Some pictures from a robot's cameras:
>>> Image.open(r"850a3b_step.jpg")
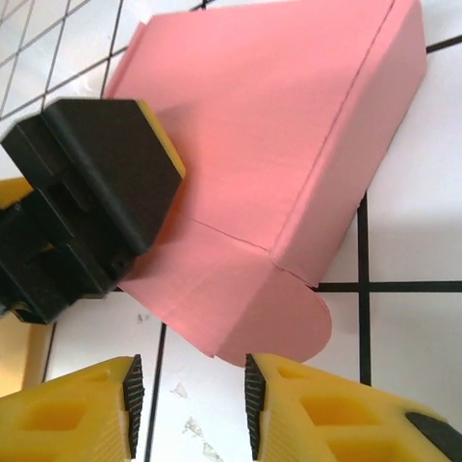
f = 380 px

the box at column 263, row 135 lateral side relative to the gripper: Right.
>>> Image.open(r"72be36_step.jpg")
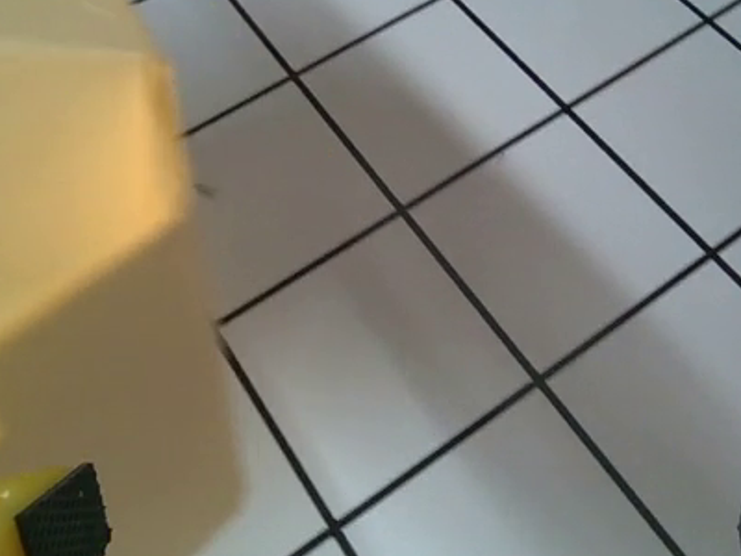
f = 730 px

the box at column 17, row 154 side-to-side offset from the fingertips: 7.7 cm left.
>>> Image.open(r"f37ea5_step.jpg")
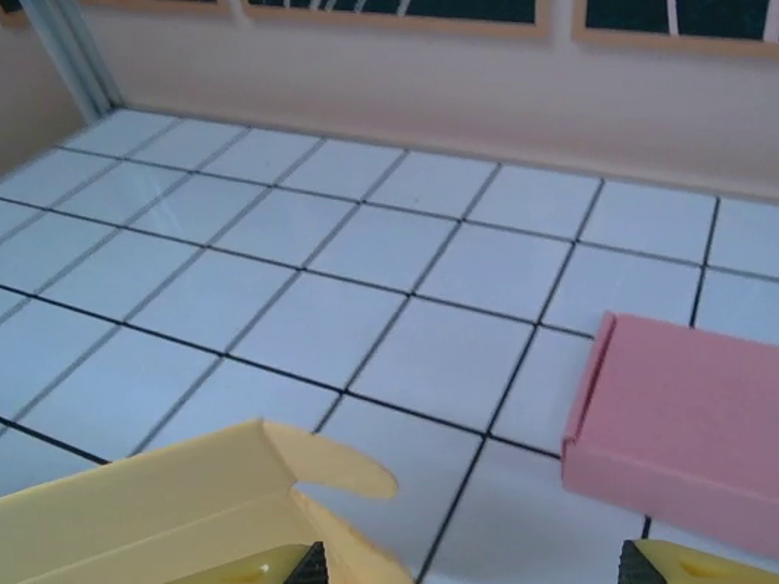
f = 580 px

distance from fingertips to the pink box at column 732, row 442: 23.3 cm.
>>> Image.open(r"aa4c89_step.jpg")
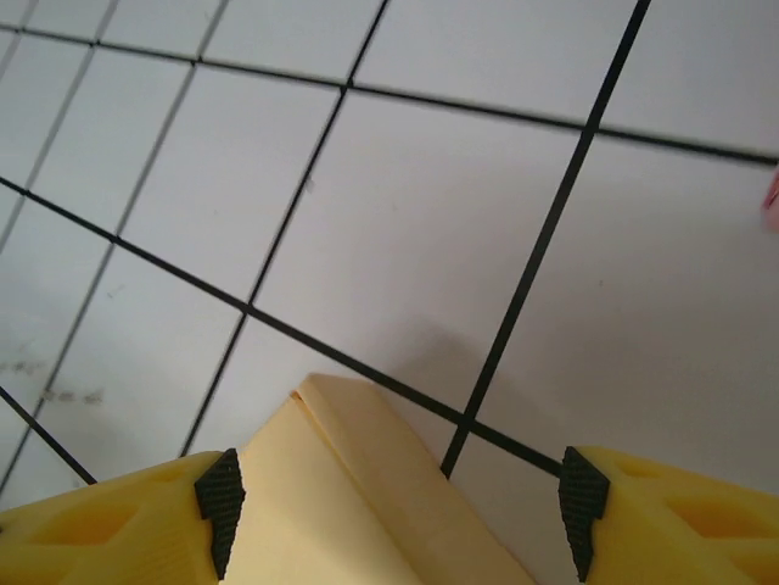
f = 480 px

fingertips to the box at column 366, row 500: 2.4 cm.
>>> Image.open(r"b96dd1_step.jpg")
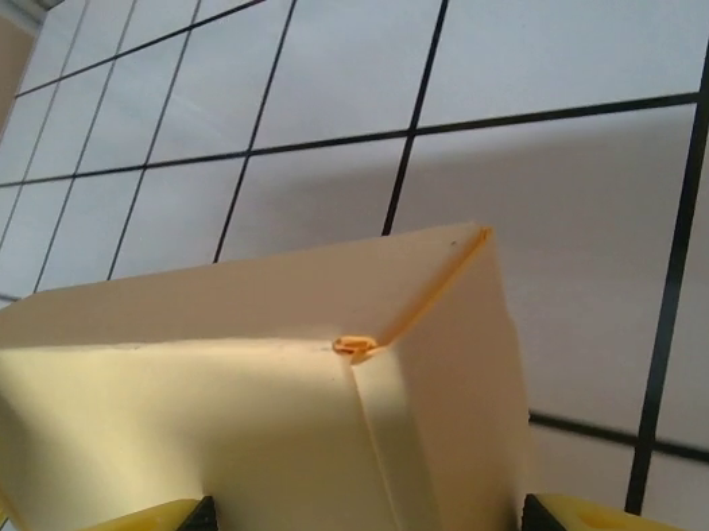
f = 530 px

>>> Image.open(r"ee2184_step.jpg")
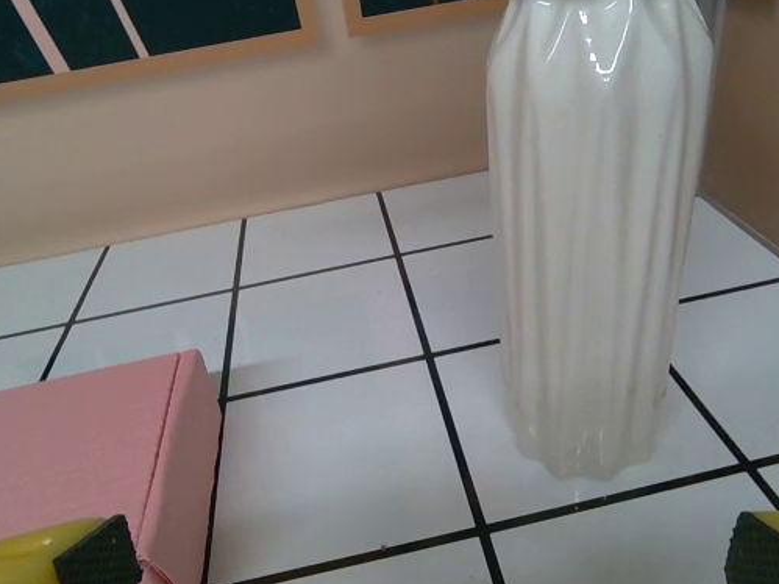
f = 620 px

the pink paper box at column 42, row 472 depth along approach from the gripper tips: 9.4 cm.
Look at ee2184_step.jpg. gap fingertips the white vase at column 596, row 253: 10.7 cm.
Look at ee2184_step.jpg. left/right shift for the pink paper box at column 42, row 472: 12.9 cm left.
